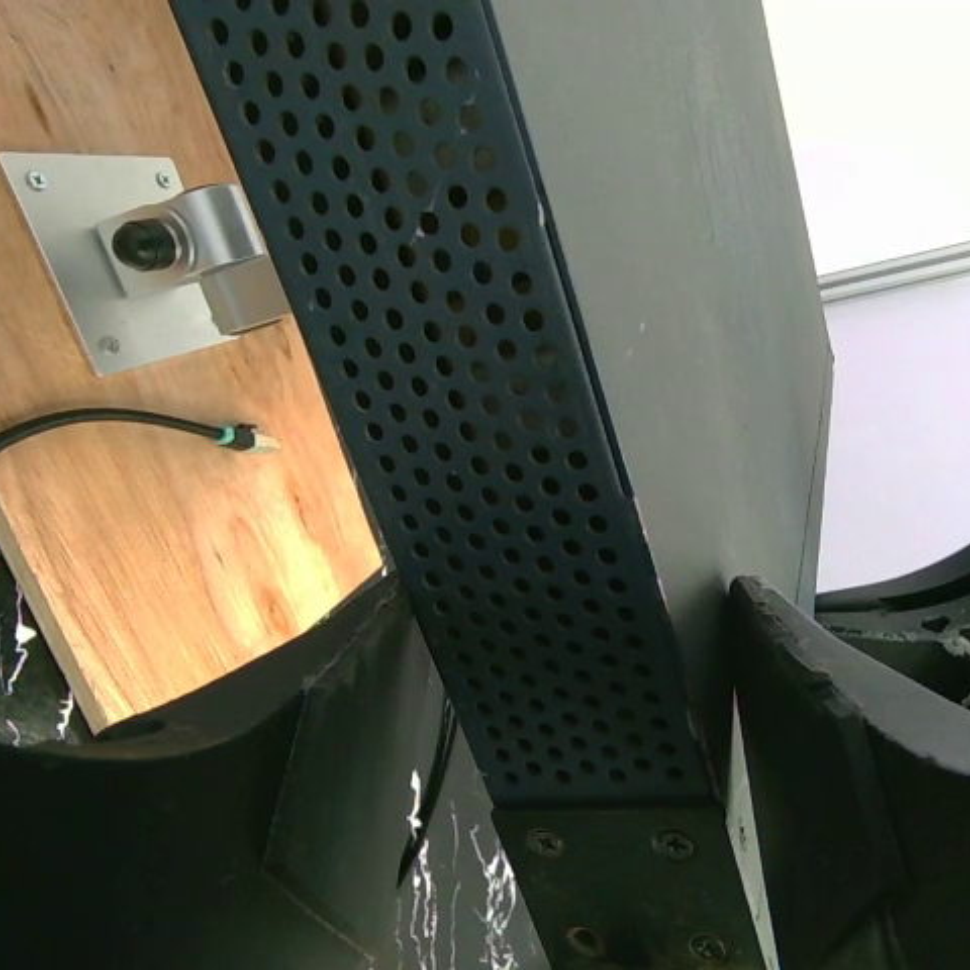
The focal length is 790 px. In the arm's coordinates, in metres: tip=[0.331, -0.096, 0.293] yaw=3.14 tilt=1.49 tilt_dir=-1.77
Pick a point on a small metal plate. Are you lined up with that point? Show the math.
Small metal plate: pixel (67, 192)
Spot straight below the gripper: (583, 594)
Gap right in the picture: about 0.013 m (measured in the arm's xy plane; from this camera angle, the point appears left of the landing spot)
Gap up in the picture: about 0.236 m
Picture right, in the arm's axes = (cos(yaw), sin(yaw)) = (cos(3.14), sin(3.14)) = (-1.000, 0.002)
Picture up, in the arm's axes = (-sin(yaw), cos(yaw)) = (-0.002, -1.000)
Move = gap right * picture right + gap up * picture up = 0.013 * (-1.000, 0.002) + 0.236 * (-0.002, -1.000) = (-0.013, -0.236) m
Target = tip + move = (0.331, -0.096) + (-0.013, -0.236) = (0.318, -0.332) m
Distance to move = sqrt((-0.013)^2 + (-0.236)^2) = 0.236 m
Lined up (within 0.02 m)? 0.236 >= 0.02, so no
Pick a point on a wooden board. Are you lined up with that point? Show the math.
Wooden board: pixel (170, 556)
Spot straight below the gripper: (583, 594)
Gap right in the picture: about 0.121 m (measured in the arm's xy plane; from this camera angle, the point appears left of the landing spot)
Gap up in the picture: about 0.098 m
Picture right, in the arm's axes = (cos(yaw), sin(yaw)) = (cos(3.14), sin(3.14)) = (-1.000, 0.002)
Picture up, in the arm's axes = (-sin(yaw), cos(yaw)) = (-0.002, -1.000)
Move = gap right * picture right + gap up * picture up = 0.121 * (-1.000, 0.002) + 0.098 * (-0.002, -1.000) = (-0.121, -0.098) m
Target = tip + move = (0.331, -0.096) + (-0.121, -0.098) = (0.210, -0.194) m
Distance to move = sqrt((-0.121)^2 + (-0.098)^2) = 0.156 m
Lined up (within 0.02 m)? 0.156 >= 0.02, so no
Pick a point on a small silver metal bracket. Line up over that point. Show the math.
Small silver metal bracket: pixel (215, 287)
Spot straight below the gripper: (583, 594)
Gap right in the picture: about 0.061 m (measured in the arm's xy plane; from this camera angle, the point appears left of the landing spot)
Gap up in the picture: about 0.201 m
Picture right, in the arm's axes = (cos(yaw), sin(yaw)) = (cos(3.14), sin(3.14)) = (-1.000, 0.002)
Picture up, in the arm's axes = (-sin(yaw), cos(yaw)) = (-0.002, -1.000)
Move = gap right * picture right + gap up * picture up = 0.061 * (-1.000, 0.002) + 0.201 * (-0.002, -1.000) = (-0.061, -0.201) m
Target = tip + move = (0.331, -0.096) + (-0.061, -0.201) = (0.270, -0.297) m
Distance to move = sqrt((-0.061)^2 + (-0.201)^2) = 0.210 m
Lined up before the move (within 0.02 m)? 0.210 >= 0.02, so no
